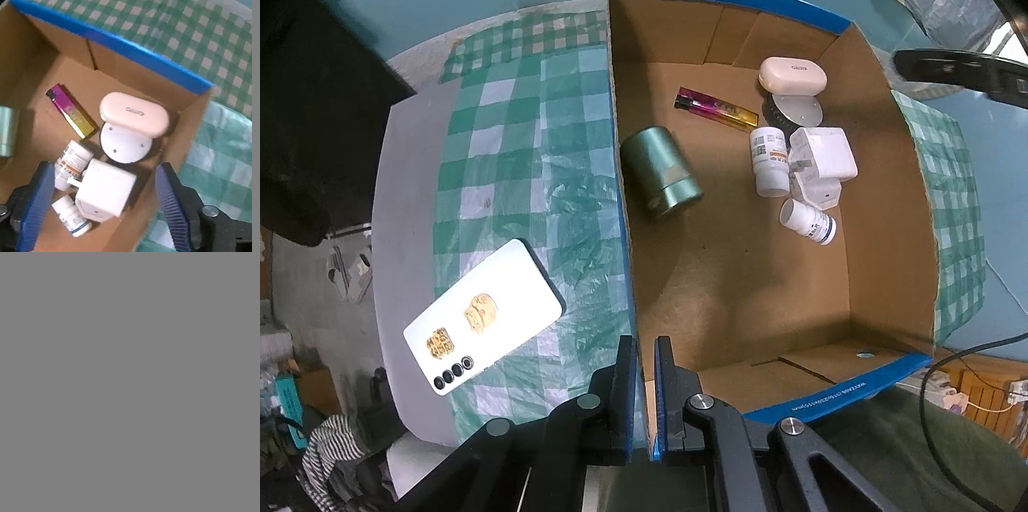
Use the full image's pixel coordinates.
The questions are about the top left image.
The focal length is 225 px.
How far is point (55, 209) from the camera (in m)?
0.246
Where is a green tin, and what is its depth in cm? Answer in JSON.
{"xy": [0, 130], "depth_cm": 25.4}
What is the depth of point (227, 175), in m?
0.254
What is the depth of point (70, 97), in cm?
28.5
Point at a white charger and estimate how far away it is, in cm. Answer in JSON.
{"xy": [106, 192], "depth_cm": 21.8}
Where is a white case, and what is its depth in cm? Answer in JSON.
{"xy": [134, 113], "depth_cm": 22.7}
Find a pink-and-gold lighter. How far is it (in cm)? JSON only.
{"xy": [71, 115], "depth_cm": 27.7}
